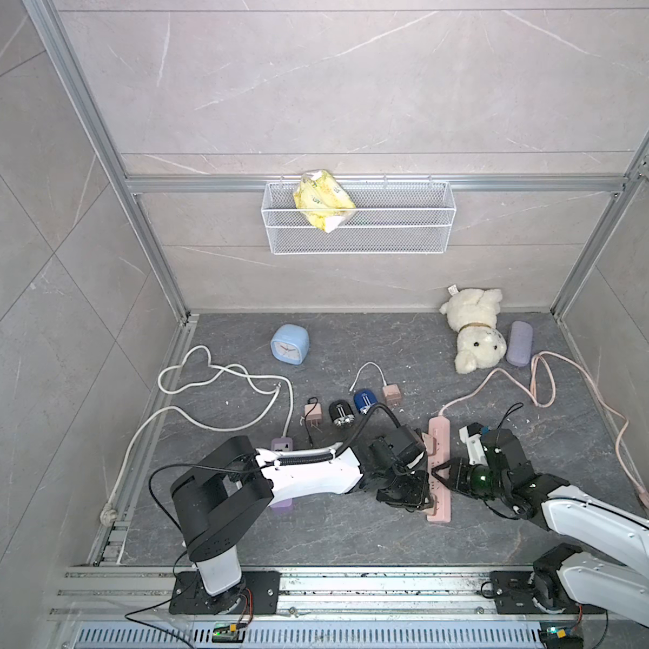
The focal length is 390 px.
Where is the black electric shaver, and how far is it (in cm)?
(342, 414), 96.5 cm
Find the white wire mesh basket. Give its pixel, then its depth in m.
(412, 215), 0.919 m
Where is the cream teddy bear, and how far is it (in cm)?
(480, 342), 105.1 cm
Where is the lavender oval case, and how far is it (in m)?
(520, 351), 1.096 m
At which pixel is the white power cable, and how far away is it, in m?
(251, 378), 1.064 m
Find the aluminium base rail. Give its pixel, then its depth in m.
(381, 607), 0.744 m
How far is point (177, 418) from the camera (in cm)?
99.3
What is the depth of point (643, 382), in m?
0.957
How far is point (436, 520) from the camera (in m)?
0.815
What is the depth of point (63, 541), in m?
0.777
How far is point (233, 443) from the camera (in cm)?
49.1
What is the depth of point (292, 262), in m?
1.129
